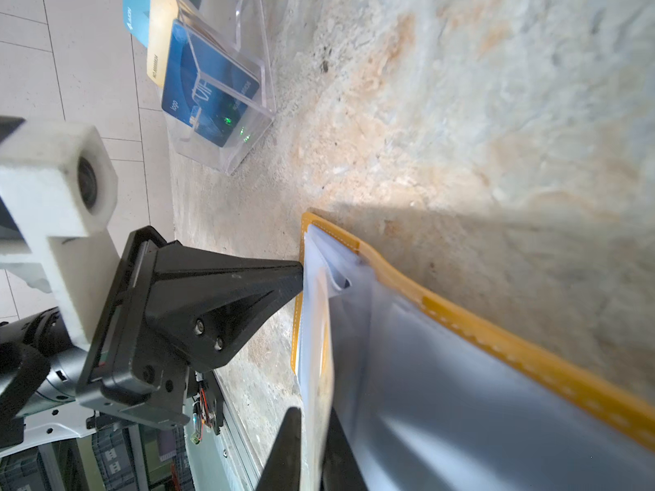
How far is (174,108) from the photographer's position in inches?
8.56

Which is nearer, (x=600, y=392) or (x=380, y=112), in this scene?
(x=600, y=392)

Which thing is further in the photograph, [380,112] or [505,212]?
[380,112]

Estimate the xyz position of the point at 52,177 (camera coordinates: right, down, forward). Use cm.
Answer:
(-8.4, -1.9, 7.8)

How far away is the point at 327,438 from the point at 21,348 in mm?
166

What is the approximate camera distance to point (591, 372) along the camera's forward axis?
7.0cm

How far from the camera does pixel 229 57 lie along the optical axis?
0.558 ft

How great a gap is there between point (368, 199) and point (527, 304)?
0.067 metres

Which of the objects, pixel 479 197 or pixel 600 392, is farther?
pixel 479 197

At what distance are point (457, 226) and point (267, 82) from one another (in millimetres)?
151

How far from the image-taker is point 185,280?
0.132 metres

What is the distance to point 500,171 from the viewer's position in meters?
0.084

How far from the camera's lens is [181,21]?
0.513 ft

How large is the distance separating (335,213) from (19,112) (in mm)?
661

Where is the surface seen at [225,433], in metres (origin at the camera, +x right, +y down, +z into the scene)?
(-0.142, 0.244, 0.357)

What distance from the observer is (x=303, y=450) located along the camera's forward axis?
127mm

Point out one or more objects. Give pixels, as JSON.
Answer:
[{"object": "clear stand", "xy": [223, 140]}, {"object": "blue card", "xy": [206, 89]}]

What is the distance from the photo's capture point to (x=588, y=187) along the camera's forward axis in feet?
0.229
